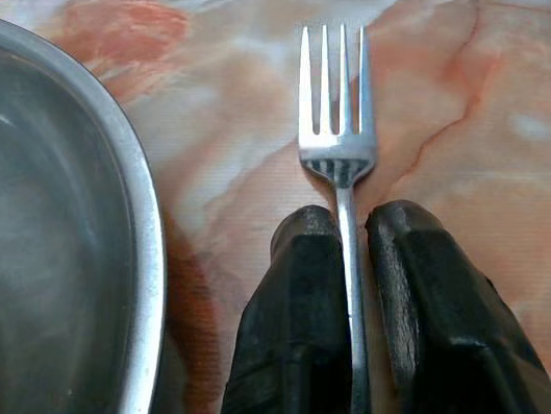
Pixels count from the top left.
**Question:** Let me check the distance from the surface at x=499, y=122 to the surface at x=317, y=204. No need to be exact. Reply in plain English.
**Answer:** About 7 cm apart.

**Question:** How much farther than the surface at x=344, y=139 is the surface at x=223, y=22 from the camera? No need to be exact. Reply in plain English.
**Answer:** 4 cm farther.

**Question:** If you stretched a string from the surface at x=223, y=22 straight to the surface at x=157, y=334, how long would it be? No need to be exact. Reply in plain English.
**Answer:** roughly 13 cm

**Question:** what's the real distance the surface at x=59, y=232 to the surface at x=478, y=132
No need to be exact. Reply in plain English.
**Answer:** About 12 cm, straight-line.

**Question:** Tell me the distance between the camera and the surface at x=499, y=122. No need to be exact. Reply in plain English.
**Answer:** Maybe 13 cm.

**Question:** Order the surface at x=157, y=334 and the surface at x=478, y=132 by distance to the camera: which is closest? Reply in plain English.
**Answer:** The closer one is the surface at x=157, y=334.

